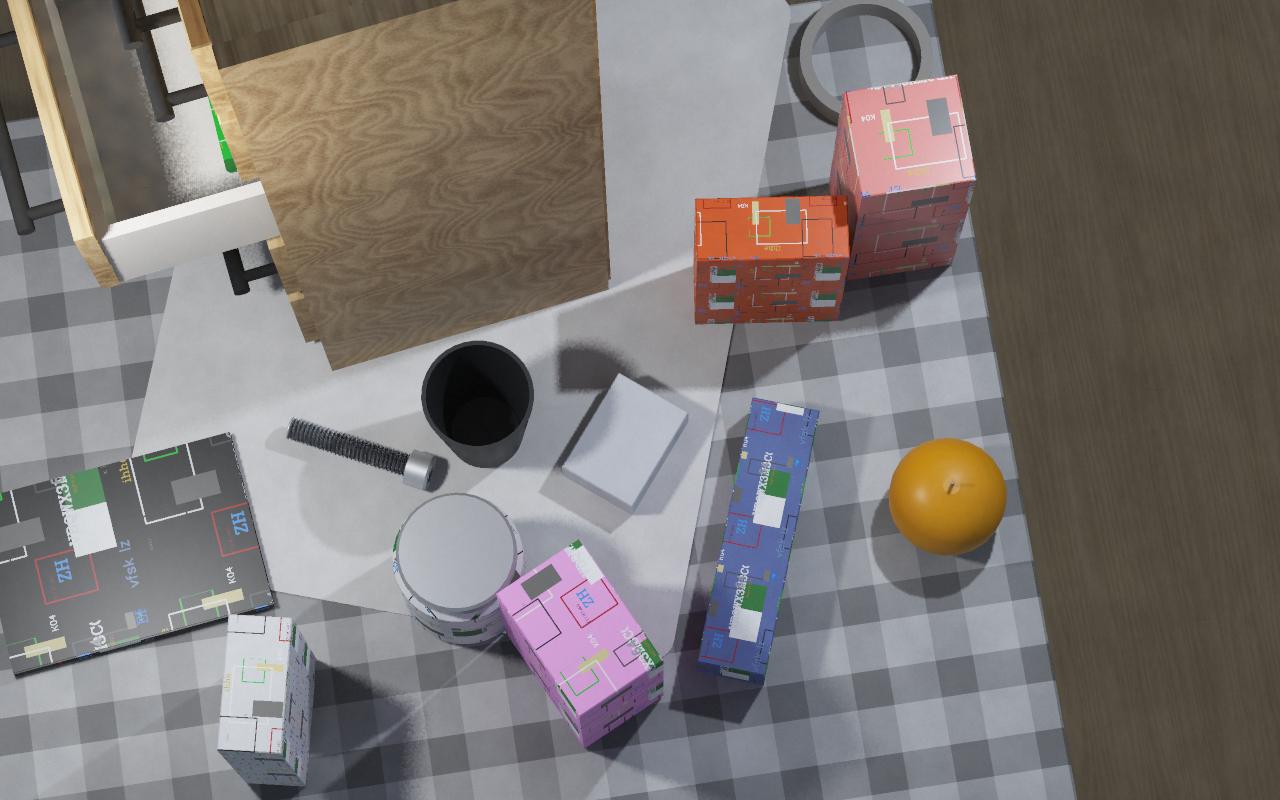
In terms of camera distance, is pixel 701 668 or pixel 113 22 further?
pixel 701 668

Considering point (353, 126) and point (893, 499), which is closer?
point (353, 126)

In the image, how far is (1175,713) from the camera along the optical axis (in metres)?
3.286

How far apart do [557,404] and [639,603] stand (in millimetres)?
149

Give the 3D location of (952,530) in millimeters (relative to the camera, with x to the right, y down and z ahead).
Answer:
(207, 86, 2393)

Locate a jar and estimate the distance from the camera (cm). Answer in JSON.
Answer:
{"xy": [457, 566], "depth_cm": 233.4}

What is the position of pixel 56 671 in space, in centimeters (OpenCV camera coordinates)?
(-39.3, 18.3, 243.9)

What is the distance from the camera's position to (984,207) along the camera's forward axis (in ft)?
11.142

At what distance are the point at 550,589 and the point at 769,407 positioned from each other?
0.231 m

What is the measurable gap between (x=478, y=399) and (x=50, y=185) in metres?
0.337

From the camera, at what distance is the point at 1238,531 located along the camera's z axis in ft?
10.905

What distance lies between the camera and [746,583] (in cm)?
240.7

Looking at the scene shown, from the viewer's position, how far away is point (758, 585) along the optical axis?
2.407 metres

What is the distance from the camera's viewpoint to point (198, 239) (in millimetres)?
2185

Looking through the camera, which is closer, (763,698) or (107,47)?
(107,47)

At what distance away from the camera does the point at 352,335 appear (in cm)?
241.1

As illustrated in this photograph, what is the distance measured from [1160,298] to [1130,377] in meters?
0.082

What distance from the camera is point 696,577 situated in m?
2.451
